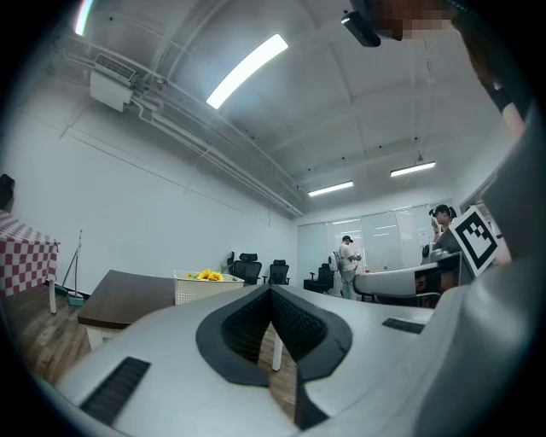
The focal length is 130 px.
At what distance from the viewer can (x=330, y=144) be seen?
9.230 feet

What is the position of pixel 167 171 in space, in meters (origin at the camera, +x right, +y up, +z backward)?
(-1.839, 0.805, -1.813)

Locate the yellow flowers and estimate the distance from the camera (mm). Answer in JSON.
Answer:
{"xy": [206, 276], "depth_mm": 605}

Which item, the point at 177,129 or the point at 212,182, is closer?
the point at 177,129

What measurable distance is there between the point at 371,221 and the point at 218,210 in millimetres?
4086

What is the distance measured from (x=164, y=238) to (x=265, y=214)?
2585 mm

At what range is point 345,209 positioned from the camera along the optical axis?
148.60 inches

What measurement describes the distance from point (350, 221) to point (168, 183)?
15.099ft

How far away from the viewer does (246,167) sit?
319.3cm

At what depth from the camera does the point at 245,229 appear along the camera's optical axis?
3035mm

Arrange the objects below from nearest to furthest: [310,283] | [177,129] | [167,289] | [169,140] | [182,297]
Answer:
1. [182,297]
2. [167,289]
3. [177,129]
4. [169,140]
5. [310,283]

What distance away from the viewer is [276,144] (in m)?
2.79

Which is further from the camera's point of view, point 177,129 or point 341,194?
point 341,194

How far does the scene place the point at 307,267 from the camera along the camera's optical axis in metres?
3.95

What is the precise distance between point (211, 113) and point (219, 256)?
2881 mm

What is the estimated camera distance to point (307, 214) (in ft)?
14.85

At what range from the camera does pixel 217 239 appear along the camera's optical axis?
2433 mm

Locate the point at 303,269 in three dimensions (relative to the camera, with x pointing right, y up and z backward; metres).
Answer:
(1.016, -1.707, -4.013)
